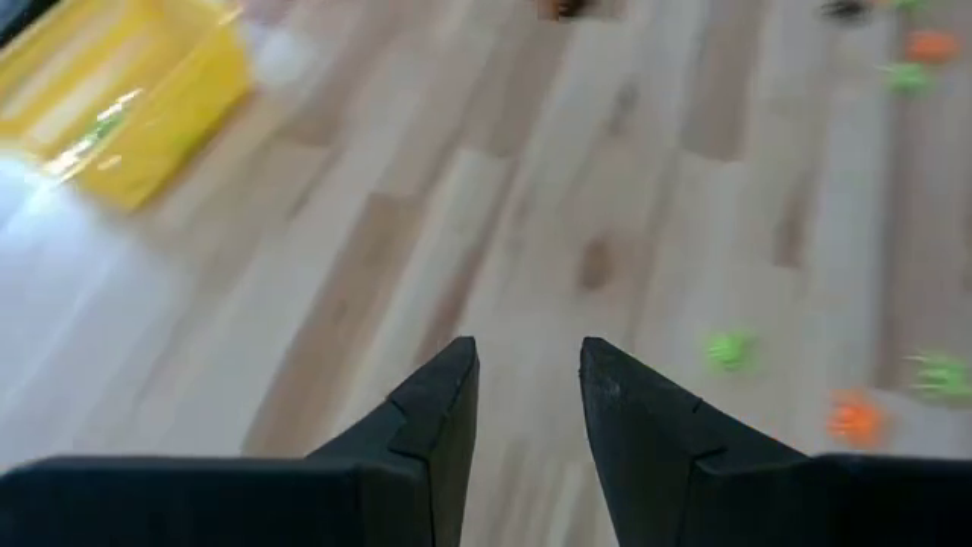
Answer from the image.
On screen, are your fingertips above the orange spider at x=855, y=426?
yes
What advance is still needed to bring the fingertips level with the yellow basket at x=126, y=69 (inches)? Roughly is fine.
12 in
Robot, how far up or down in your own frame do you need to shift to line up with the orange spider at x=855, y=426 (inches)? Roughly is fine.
down by 4 in
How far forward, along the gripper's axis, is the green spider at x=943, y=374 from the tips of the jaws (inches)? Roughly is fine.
5 in
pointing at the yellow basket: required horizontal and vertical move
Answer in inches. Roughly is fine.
left by 11 in / up by 3 in
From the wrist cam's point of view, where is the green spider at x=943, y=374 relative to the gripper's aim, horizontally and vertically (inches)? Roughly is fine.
right by 9 in / down by 3 in
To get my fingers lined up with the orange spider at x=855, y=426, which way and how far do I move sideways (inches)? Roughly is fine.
right by 7 in
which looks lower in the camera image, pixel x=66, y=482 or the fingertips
pixel x=66, y=482
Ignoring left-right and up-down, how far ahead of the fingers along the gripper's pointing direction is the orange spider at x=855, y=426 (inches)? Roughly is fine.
5 in
